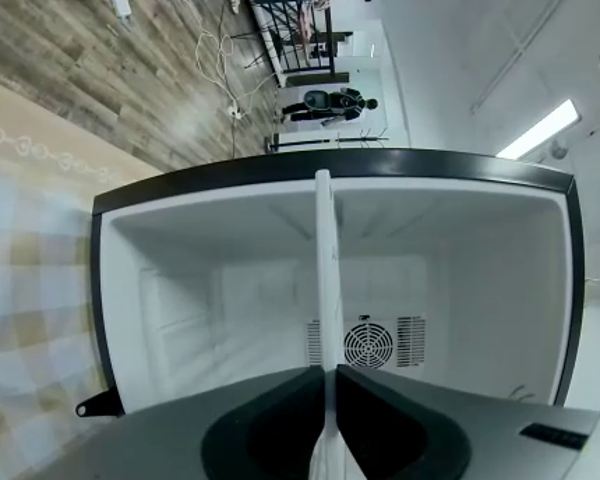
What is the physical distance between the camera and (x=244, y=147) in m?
2.660

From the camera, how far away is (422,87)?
3281 mm

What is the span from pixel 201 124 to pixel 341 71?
3521mm

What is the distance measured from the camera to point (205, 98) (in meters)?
1.860

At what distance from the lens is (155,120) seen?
51.56 inches

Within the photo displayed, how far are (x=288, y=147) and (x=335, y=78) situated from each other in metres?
1.840

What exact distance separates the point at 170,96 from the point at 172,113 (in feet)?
0.456

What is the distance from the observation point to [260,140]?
310.4cm

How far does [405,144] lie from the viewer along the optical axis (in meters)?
3.258

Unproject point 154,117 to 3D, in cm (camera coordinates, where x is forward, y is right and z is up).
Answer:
(129.2, -106.2, 88.7)

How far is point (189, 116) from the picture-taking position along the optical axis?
166.2cm

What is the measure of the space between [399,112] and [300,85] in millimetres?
2052

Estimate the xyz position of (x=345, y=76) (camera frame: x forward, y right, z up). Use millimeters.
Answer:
(3698, 830, 3383)

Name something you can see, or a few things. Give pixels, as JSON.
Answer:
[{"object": "fridge", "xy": [130, 307]}, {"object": "shelf", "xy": [324, 279]}]

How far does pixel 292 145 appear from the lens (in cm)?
370.9
